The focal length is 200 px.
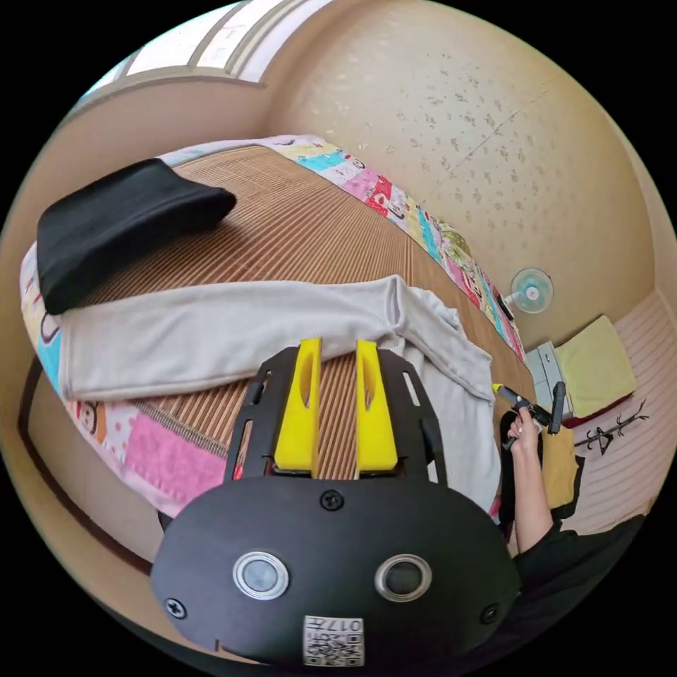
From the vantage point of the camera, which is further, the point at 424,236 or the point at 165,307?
the point at 424,236

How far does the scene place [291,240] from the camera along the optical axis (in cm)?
48.3

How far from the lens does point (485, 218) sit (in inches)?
53.49

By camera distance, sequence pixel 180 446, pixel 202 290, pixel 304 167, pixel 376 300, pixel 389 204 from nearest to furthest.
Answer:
pixel 180 446, pixel 202 290, pixel 376 300, pixel 304 167, pixel 389 204

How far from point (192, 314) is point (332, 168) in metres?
1.26

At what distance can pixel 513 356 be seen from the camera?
1.21 metres

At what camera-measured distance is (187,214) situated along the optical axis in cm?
27.1

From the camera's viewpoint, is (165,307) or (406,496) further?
(165,307)

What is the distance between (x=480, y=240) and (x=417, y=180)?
0.85 metres

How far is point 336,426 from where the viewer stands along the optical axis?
32.7 cm

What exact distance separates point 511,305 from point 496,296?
233mm

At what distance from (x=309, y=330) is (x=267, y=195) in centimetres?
53.9

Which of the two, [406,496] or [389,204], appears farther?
[389,204]

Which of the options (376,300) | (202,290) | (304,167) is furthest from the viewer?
(304,167)

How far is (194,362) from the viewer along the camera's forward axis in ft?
0.81

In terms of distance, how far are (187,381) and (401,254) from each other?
842mm

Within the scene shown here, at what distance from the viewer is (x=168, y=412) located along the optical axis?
211 mm

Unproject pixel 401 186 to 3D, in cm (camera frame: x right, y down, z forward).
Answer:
(54.7, -143.7, 142.2)

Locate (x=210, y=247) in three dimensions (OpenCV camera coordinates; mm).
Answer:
(-287, -214, 351)

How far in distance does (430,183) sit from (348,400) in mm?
1964

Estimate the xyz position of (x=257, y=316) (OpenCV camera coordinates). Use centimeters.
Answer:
(-14.0, -4.7, 31.4)

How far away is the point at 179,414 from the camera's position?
0.721ft

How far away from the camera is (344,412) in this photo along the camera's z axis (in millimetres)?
346
